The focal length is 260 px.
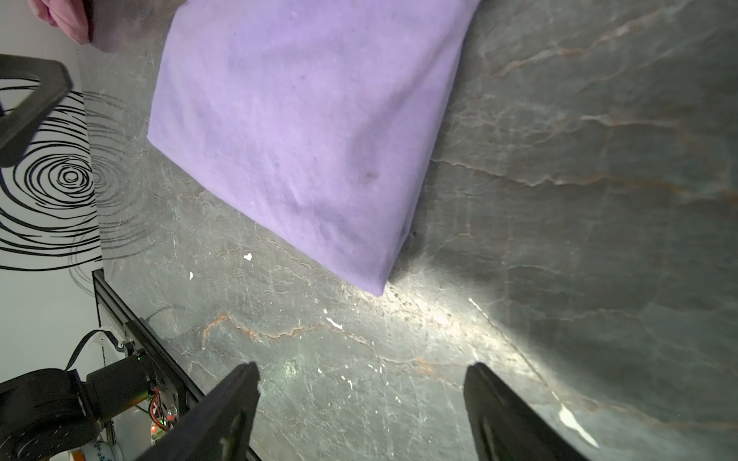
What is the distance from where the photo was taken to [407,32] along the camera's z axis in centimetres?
9.5

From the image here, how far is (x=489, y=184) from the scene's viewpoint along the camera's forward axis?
110mm

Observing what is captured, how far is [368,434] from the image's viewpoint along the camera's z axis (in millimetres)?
167

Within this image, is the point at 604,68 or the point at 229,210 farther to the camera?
the point at 229,210

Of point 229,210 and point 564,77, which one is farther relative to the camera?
point 229,210

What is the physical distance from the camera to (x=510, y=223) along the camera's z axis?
0.108 meters

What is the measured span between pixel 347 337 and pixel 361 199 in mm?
88

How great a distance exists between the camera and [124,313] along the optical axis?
0.454 meters

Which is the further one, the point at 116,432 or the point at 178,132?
the point at 116,432

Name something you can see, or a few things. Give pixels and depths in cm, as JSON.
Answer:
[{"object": "lavender t-shirt", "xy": [304, 120], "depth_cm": 12.4}]

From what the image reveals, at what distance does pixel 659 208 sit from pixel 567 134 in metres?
0.035

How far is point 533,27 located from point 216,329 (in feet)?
1.054

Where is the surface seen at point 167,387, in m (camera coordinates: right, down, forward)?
(-0.257, 0.195, 0.343)

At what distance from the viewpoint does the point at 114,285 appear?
476 mm

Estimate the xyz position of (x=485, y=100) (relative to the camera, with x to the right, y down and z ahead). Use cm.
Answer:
(5.2, -5.1, 10.7)

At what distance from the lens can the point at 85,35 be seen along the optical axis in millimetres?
360

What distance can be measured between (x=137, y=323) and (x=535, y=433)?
1.794 ft

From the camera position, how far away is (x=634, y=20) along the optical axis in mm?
82
